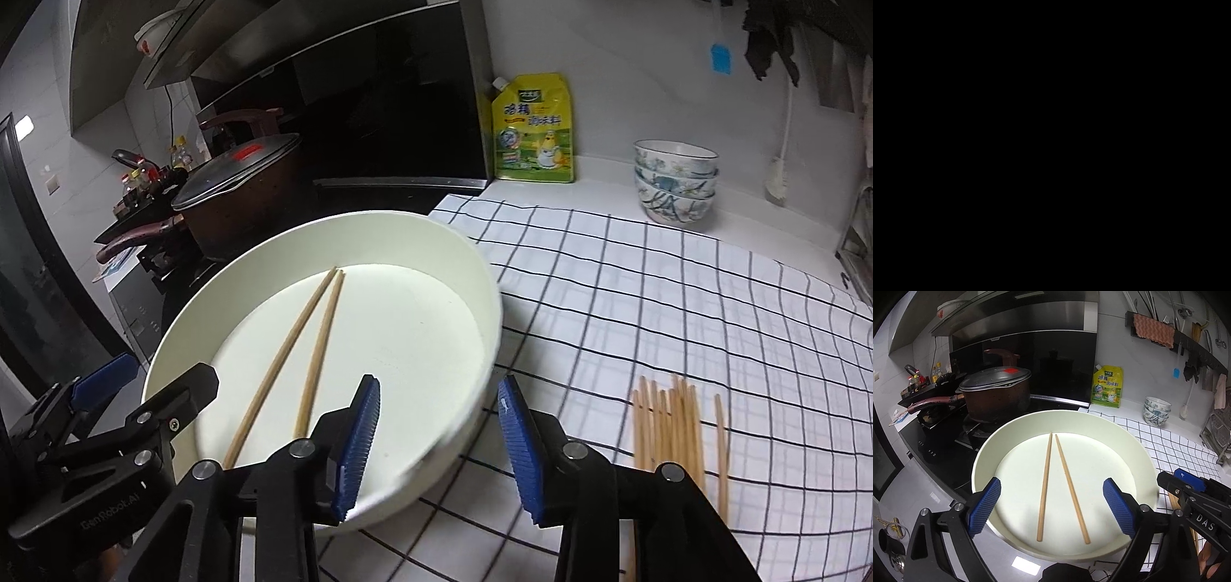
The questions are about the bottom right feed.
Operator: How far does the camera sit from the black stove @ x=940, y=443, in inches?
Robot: 13.3 inches
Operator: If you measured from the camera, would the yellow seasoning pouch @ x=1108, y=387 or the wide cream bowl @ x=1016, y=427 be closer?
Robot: The wide cream bowl
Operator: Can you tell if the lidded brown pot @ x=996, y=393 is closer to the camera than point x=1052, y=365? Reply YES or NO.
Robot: YES
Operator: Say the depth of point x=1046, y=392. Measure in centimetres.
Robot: 57.7 centimetres
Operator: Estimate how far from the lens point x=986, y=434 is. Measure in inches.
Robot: 12.2 inches
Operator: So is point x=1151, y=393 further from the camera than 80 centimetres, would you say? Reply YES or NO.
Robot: NO
